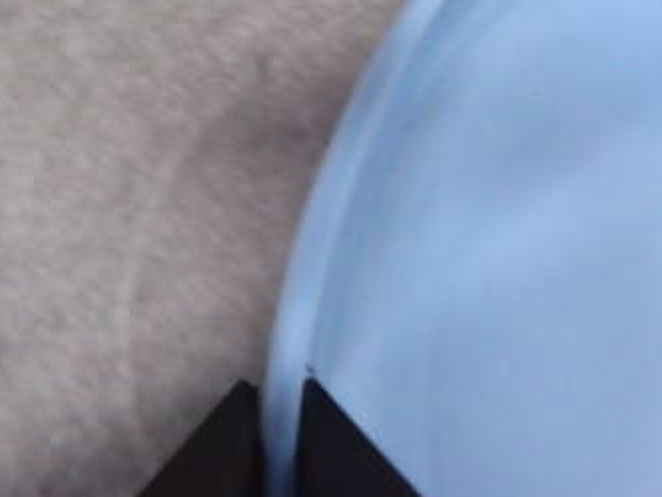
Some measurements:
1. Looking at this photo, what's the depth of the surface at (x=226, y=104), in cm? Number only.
15.4
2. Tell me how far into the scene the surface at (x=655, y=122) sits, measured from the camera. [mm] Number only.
169
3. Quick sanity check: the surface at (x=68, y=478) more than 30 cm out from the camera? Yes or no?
no
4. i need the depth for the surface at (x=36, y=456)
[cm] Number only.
15.1
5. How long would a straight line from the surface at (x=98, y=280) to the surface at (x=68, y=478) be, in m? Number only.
0.034
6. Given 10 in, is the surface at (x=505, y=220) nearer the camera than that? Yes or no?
yes
